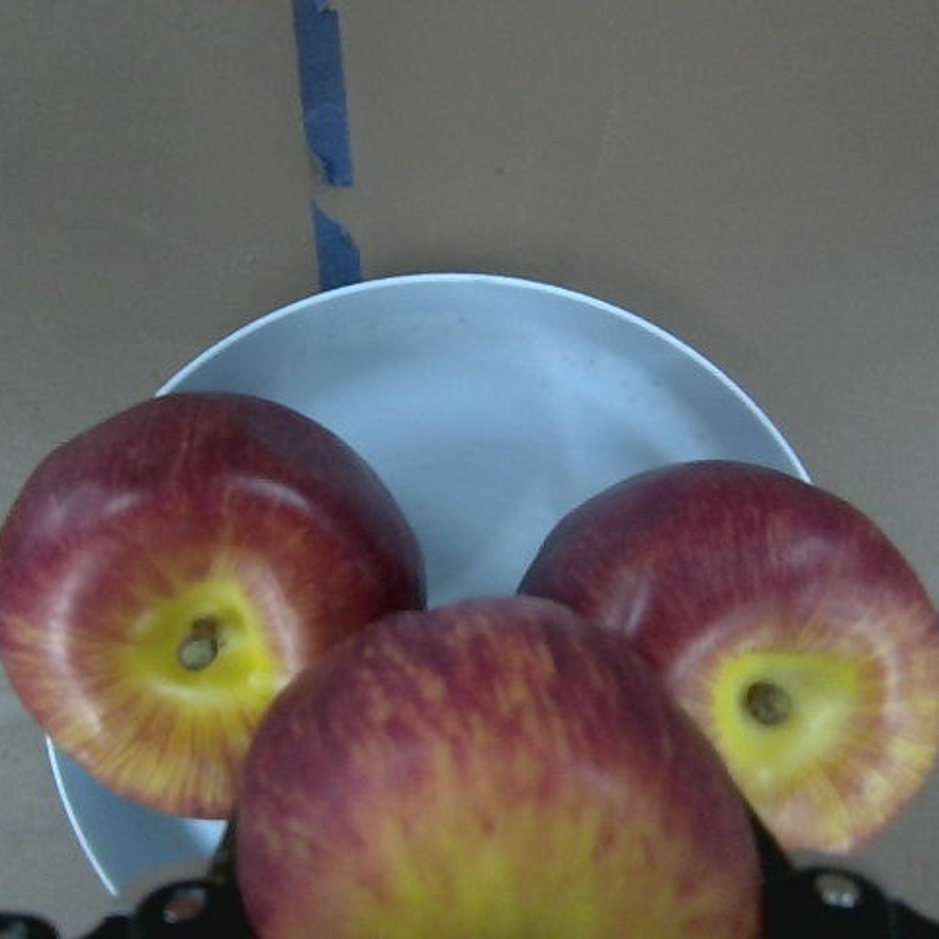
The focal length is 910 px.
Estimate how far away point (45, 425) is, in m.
0.220
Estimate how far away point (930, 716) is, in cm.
15.2
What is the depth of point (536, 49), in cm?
21.0
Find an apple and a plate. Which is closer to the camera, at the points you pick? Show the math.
Apple: pixel (206, 538), depth ≈ 14.9 cm
Plate: pixel (497, 396), depth ≈ 21.3 cm
Comparison: 14.9 < 21.3
Answer: apple
